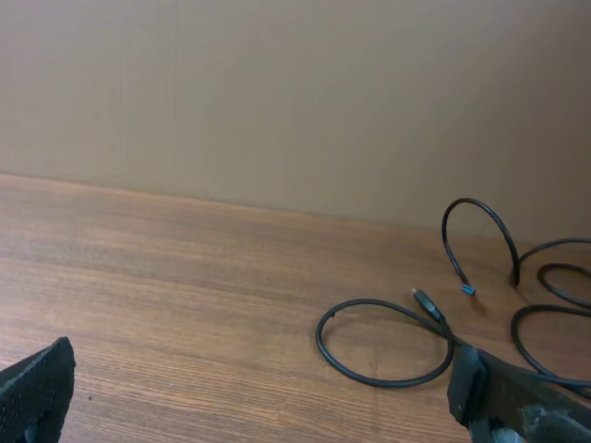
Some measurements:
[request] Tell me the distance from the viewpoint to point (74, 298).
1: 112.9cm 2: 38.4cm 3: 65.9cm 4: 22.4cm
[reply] 2
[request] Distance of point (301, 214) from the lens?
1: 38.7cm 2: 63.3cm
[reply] 2
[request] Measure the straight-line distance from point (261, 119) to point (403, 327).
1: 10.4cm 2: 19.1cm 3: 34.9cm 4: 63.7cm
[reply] 3
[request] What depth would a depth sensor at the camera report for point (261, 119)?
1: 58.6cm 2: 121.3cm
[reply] 1
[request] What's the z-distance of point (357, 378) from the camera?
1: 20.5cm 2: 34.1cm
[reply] 2
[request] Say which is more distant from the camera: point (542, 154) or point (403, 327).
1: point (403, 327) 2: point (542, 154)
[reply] 2
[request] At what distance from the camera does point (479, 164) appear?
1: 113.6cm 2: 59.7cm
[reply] 2
